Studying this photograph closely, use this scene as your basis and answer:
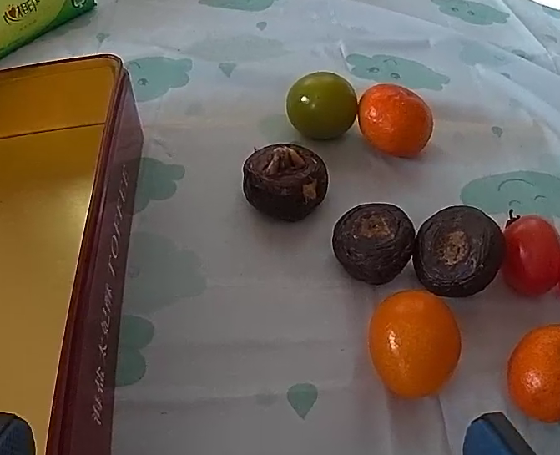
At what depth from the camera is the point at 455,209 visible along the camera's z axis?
0.21 meters

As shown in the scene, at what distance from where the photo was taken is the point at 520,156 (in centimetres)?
27.3

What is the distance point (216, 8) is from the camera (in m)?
0.38

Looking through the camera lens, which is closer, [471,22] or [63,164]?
[63,164]

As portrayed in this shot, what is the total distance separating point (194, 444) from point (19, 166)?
0.19 meters

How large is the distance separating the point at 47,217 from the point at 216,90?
127 mm

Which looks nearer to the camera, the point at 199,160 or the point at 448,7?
the point at 199,160

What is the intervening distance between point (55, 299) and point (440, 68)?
0.28m

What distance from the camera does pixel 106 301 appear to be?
186 mm

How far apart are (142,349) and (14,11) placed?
29.0 cm

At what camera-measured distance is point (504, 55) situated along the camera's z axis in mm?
340

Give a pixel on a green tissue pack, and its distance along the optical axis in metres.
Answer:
[2, 7], 0.322 metres

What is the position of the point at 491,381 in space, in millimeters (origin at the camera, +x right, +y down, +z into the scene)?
(87, 60, 189)

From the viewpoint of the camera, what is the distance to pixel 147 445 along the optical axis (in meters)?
0.17

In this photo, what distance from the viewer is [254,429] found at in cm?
17.9

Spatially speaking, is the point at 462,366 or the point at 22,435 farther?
the point at 462,366

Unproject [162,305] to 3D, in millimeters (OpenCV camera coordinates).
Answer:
(-50, 33, 212)

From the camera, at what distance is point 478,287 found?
20.0 centimetres
